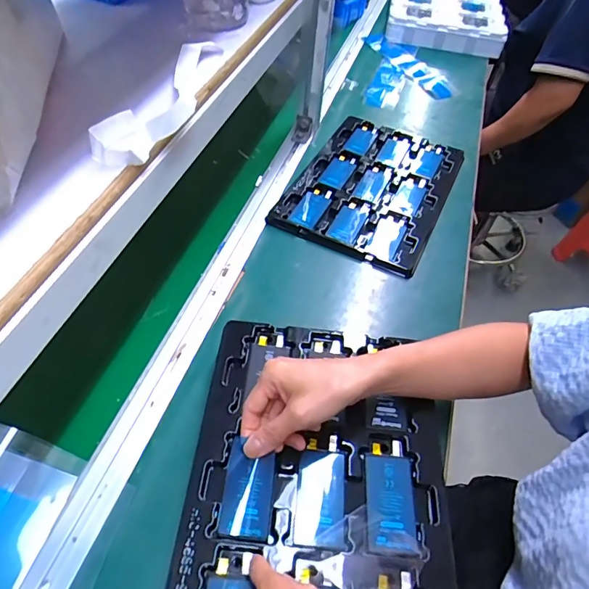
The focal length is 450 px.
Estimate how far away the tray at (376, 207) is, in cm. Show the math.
Endpoints: (286, 189), (427, 243)
Real size: about 25.1 cm
Size in the image = sqrt((427 - 286)^2 + (243 - 189)^2) = 151 px
Depth = focal length * real size / size in the image = 450 * 25.1 / 151 = 74.8 cm
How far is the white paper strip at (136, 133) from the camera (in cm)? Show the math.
Endpoints: (96, 162), (223, 50)
Real size: about 16.1 cm
Size in the image = sqrt((223 - 96)^2 + (162 - 50)^2) = 169 px
Depth = focal length * real size / size in the image = 450 * 16.1 / 169 = 42.9 cm
